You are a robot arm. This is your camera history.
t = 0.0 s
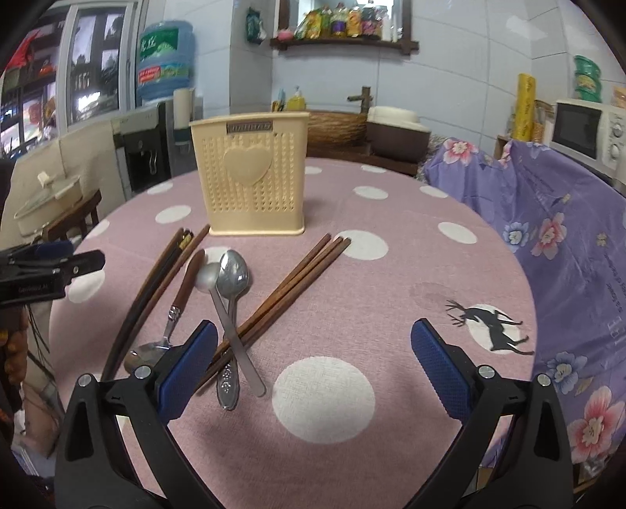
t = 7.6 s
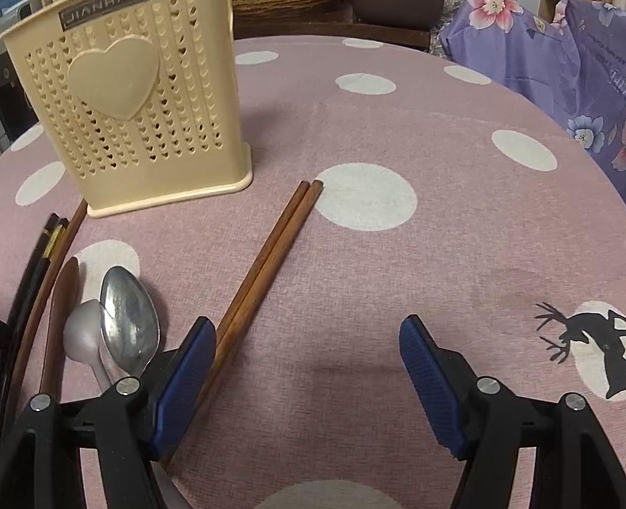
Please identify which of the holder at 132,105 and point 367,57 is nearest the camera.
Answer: holder at 132,105
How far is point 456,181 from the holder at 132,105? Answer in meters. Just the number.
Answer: 0.224
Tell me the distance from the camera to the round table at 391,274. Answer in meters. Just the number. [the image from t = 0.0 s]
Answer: 0.259
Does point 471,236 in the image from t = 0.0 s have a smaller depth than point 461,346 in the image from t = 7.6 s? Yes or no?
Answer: No.
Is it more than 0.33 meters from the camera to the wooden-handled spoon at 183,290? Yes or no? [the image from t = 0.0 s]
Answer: No.
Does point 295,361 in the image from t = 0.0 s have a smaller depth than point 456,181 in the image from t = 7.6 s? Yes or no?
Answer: Yes.
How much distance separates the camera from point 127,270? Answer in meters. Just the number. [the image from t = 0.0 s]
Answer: 0.242
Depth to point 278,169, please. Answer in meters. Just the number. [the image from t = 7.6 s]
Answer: 0.234
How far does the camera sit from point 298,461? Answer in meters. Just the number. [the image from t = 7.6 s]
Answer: 0.114
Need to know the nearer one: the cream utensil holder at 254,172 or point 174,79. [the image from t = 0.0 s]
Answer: cream utensil holder at 254,172
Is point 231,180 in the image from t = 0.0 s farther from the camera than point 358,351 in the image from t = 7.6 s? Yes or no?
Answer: Yes.
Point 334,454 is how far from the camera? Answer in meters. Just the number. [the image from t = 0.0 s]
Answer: 0.110
